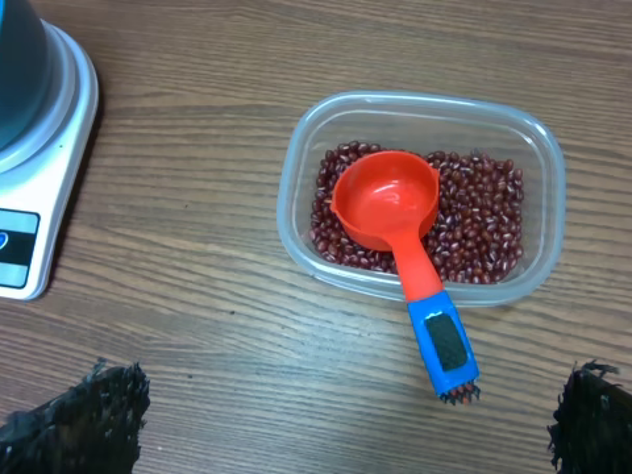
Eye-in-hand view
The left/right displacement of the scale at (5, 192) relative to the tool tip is 26.2 cm left.
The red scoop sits 19.7 cm from the gripper's fingertips.
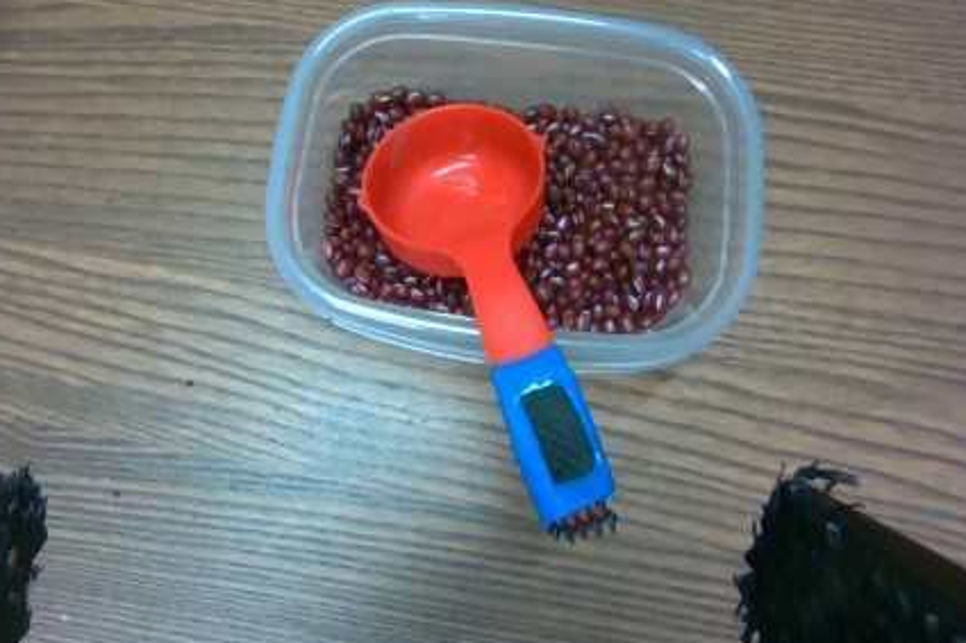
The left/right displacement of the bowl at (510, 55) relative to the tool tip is 3.7 cm right.
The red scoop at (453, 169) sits 20.0 cm from the gripper's fingertips.
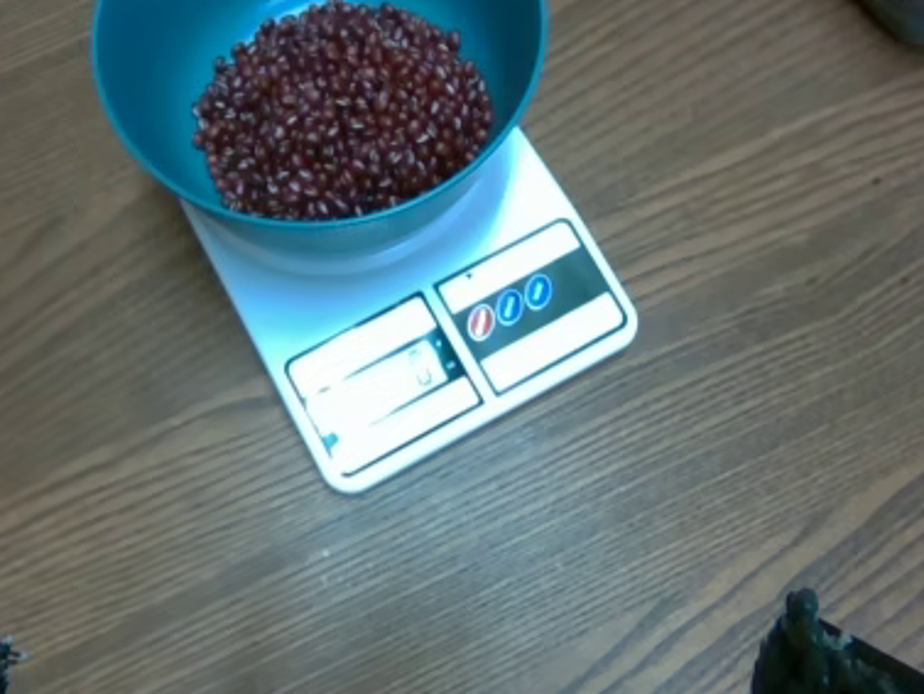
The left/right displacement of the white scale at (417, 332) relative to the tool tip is 1.2 cm right.
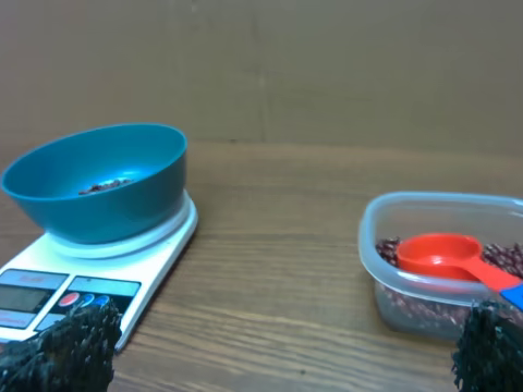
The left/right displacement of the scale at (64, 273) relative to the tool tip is 21.2 cm left.
